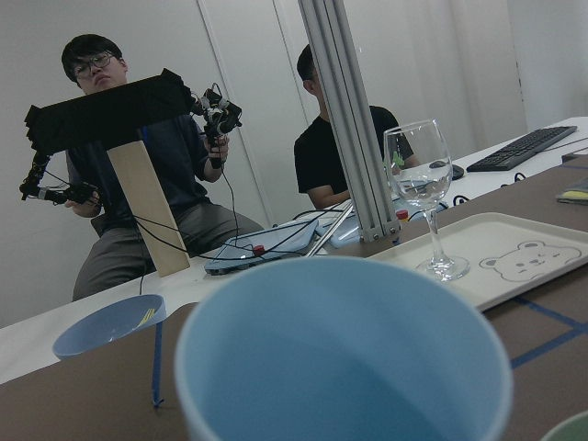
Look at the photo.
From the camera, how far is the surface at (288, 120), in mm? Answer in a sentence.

Along the camera's viewing axis, the surface at (288, 120) is 2579 mm out.

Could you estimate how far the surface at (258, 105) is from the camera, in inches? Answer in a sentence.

From the viewpoint of this photo, the surface at (258, 105) is 99.0 in away.

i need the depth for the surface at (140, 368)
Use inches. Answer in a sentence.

The surface at (140, 368) is at a depth of 21.9 in.

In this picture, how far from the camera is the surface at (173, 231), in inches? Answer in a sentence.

The camera is separated from the surface at (173, 231) by 48.4 in.

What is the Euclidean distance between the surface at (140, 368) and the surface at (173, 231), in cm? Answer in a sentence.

A straight line from the surface at (140, 368) to the surface at (173, 231) would be 71.0 cm long.

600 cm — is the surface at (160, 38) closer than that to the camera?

yes

